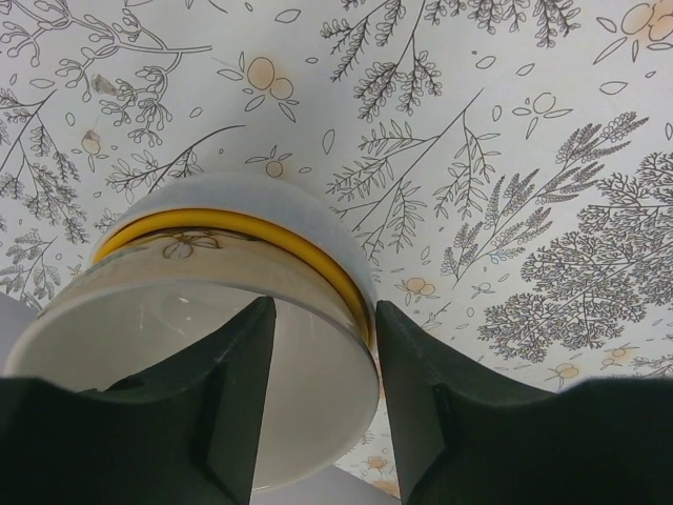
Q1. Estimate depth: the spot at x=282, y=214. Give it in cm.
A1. roughly 14.9 cm

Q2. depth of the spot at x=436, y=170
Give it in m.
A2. roughly 0.184 m

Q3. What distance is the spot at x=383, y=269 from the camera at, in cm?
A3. roughly 22.2 cm

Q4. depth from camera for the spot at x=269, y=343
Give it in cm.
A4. roughly 14.5 cm

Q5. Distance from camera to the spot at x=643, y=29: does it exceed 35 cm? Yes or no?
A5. no

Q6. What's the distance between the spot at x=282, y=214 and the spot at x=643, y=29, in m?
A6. roughly 0.142 m

